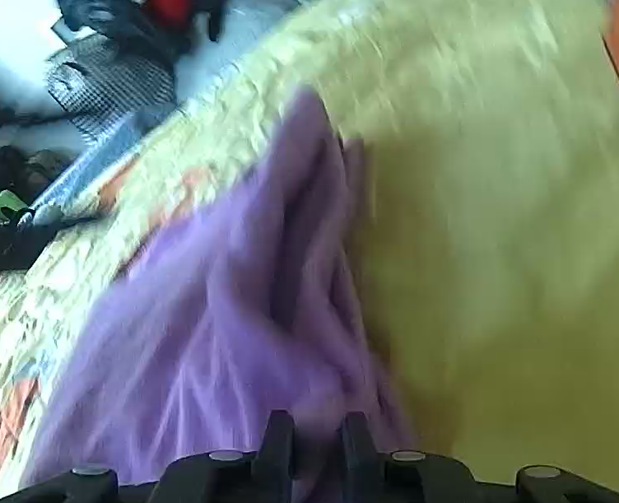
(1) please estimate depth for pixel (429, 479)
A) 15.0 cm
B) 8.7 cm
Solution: B
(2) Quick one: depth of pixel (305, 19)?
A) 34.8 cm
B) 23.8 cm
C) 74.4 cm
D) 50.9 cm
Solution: C
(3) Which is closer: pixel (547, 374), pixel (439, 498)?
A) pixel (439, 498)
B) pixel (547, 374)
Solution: A
